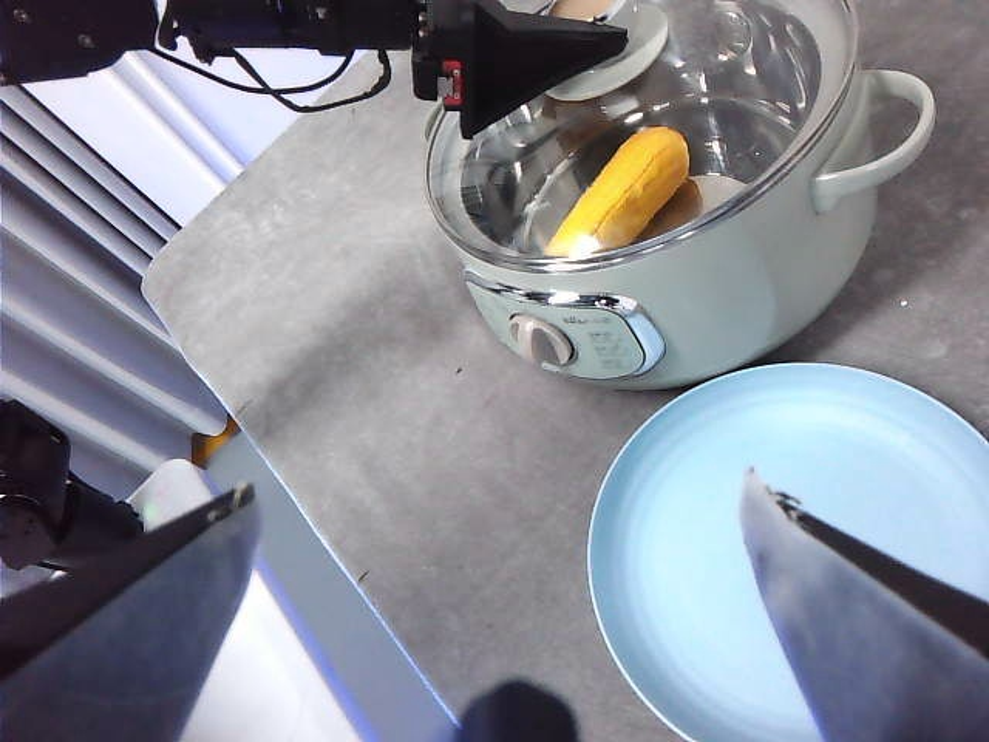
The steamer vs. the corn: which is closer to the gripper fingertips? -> steamer
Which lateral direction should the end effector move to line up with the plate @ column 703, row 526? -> right
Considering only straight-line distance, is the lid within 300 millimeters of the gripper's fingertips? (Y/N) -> N
